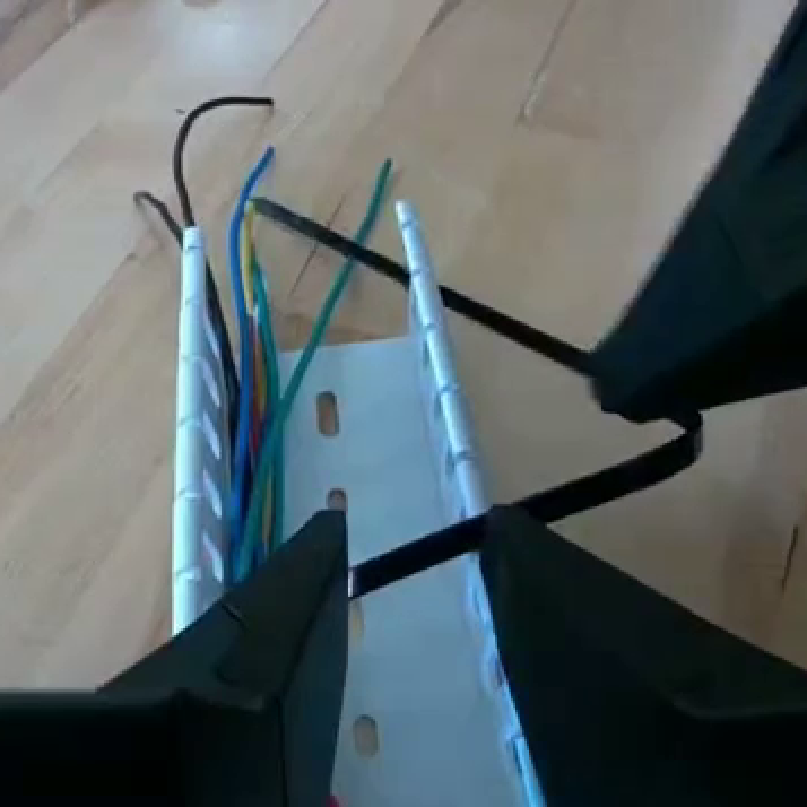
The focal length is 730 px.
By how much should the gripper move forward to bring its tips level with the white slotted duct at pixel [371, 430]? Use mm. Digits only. 79
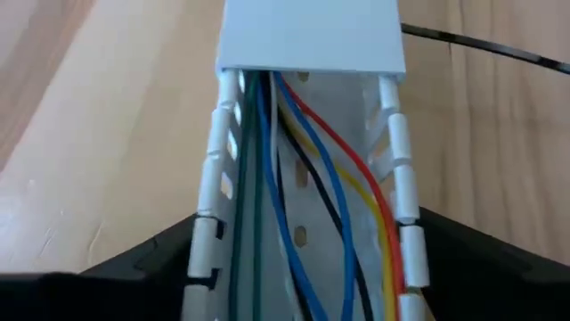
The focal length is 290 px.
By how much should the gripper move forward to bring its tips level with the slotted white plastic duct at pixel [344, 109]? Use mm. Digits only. 35
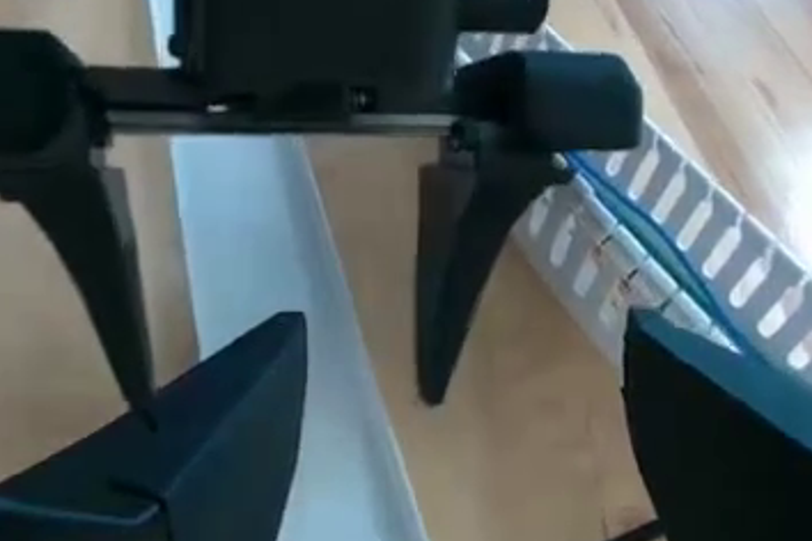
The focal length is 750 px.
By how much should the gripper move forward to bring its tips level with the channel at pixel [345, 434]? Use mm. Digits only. 90
